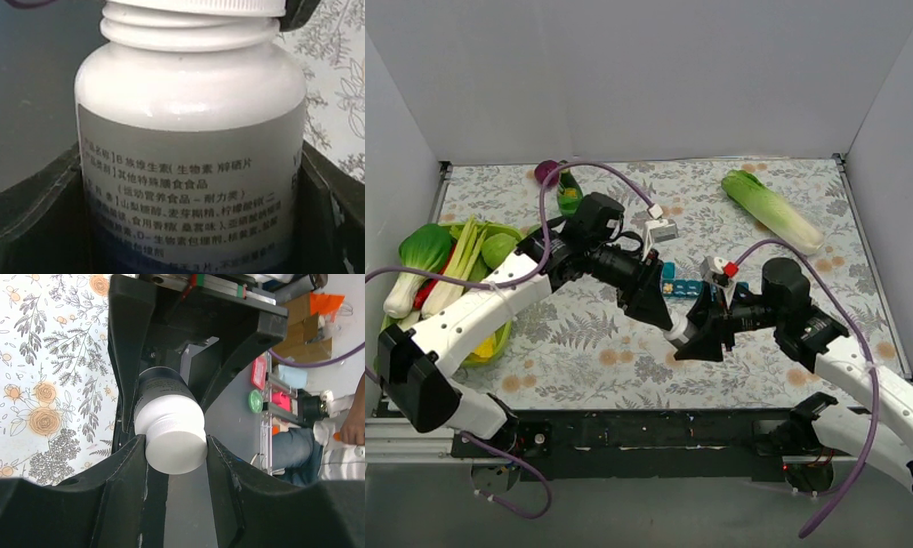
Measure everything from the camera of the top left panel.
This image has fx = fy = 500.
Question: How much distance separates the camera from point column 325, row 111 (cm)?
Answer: 36

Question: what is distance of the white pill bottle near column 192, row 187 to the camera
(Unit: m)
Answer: 0.10

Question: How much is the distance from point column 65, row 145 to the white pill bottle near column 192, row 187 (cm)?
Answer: 37

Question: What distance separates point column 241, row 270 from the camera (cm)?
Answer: 10

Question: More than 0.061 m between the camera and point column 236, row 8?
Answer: Yes.

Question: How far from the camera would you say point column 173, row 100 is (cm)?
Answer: 9

